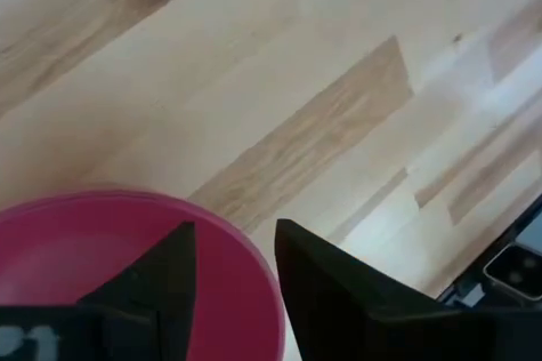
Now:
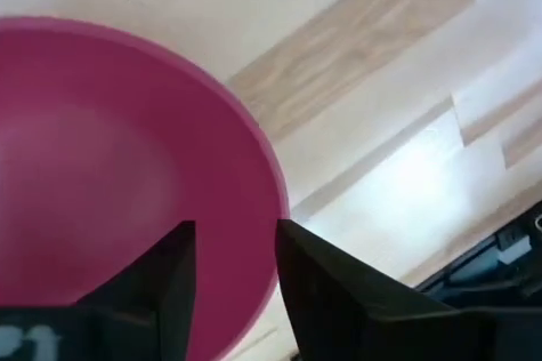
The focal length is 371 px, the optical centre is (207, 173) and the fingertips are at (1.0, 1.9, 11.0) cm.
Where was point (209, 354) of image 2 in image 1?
out of view
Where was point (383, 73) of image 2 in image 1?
[354, 152]
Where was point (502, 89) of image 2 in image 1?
[442, 160]
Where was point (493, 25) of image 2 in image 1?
[430, 112]
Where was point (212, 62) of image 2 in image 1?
[205, 158]
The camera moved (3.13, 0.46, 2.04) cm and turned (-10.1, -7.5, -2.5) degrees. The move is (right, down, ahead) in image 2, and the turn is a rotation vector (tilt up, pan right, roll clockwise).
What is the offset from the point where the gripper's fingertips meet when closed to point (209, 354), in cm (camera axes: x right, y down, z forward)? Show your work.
Match in image 1: out of view, so can't triangulate
Estimated depth ≈ 14.9 cm
Right of the camera = (x - centre x) * depth / focal length = (209 - 207) * 14.9 / 371 = 0.1 cm
Down from the camera = (y - centre y) * depth / focal length = (354 - 173) * 14.9 / 371 = 7.3 cm
From the fingertips = (right, down, depth) - fingertips = (0.1, 7.3, 14.9) - (1.0, 1.9, 11.0) = (-0.9, 5.4, 3.9) cm
Between the fingers? no
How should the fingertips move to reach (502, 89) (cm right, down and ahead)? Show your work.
Match in image 1: (442, 160)
Lens distortion: small
With the camera's turn undone = (442, 160) rotated by (10.1, 7.5, 2.5) degrees = (525, 101)
Shift in x = 525 - 502 = 23 px
Pixels from centre = 525 - 207 = 318 px
Depth = (focal length * move right - pixels from centre * move ahead) / shift = (371 * 3.13 - 318 * 2.04) / 23 = (1161.23 - 648.72) / 23 = 512.51 / 23 = 22.3 cm
Right of the camera ≈ 18.0 cm
Down from the camera ≈ -5.1 cm
From the fingertips = (right, down, depth) - fingertips = (18.0, -5.1, 22.3) - (1.0, 1.9, 11.0) = (17.0, -7.0, 11.3) cm
Between the fingers? no
